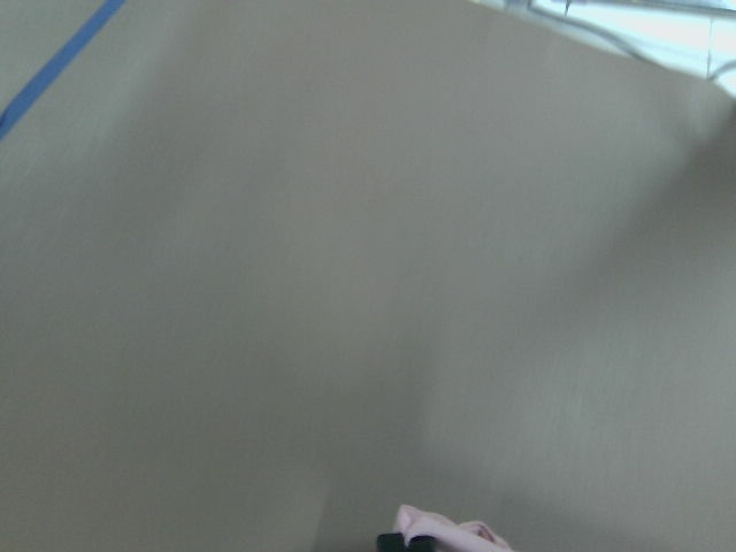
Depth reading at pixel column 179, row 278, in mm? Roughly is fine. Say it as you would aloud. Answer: Two hundred forty-two millimetres.
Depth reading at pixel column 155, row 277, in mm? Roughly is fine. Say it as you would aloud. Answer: Two hundred forty millimetres.
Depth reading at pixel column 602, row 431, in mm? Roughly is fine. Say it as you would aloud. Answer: Two hundred forty-four millimetres.
